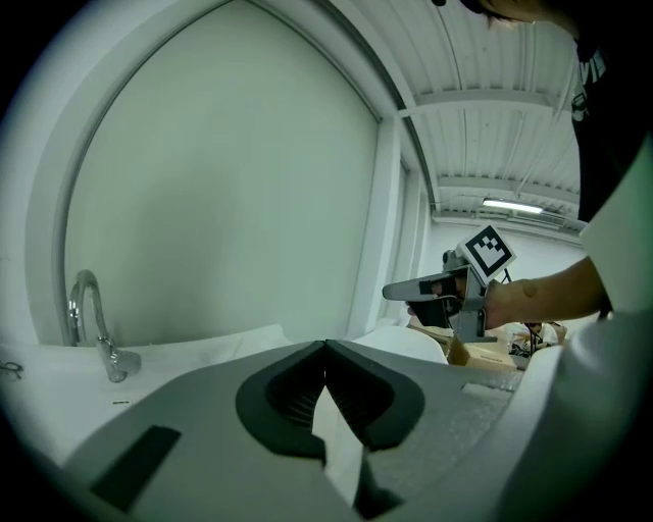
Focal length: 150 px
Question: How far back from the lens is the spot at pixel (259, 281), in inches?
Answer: Around 24.4 inches.

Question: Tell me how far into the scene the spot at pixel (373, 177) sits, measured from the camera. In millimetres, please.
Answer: I'd say 1256 millimetres.

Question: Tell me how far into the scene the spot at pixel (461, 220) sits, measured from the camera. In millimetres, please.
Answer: It's about 3001 millimetres away.

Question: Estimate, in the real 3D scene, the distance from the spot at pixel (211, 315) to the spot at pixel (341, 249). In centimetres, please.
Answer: Approximately 82.7 centimetres.

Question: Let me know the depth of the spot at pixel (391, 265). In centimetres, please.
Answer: 195.4 centimetres from the camera.

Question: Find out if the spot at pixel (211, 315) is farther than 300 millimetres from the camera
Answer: yep

